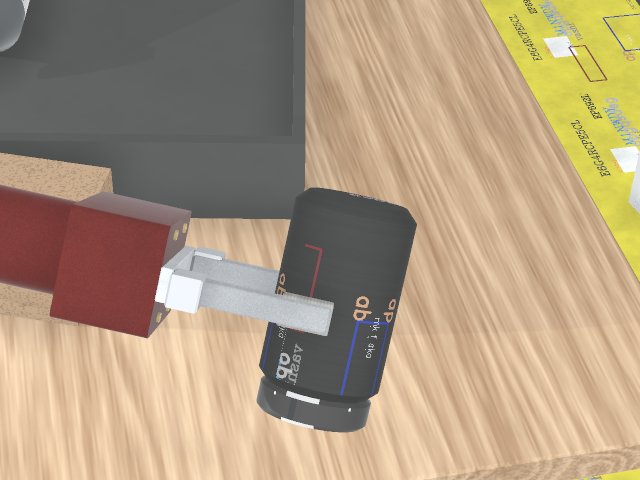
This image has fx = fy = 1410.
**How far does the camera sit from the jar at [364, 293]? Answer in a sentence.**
The depth is 68.2 centimeters.

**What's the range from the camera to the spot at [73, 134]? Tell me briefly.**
Roughly 107.0 centimeters from the viewpoint.

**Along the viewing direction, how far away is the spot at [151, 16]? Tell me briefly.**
Around 132.8 centimeters.

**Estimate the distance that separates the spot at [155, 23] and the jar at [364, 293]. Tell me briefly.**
Roughly 69.9 centimeters.

